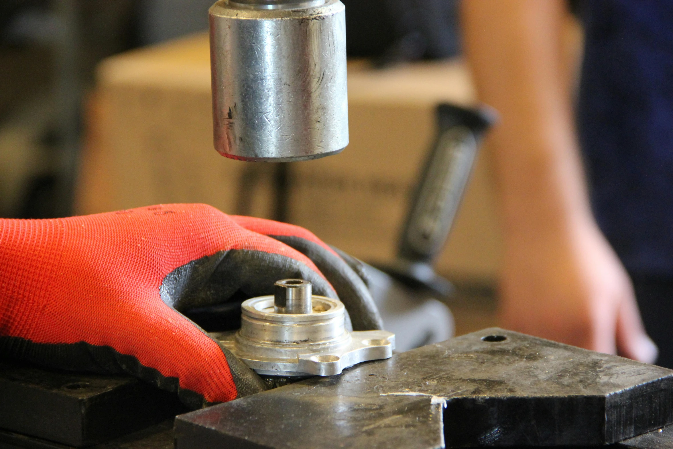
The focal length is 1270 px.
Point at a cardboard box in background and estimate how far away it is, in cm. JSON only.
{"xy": [320, 193], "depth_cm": 130.9}
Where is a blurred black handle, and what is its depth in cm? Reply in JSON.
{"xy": [443, 181], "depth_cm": 89.5}
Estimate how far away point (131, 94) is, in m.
1.351
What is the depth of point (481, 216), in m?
1.254
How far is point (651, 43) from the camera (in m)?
0.842
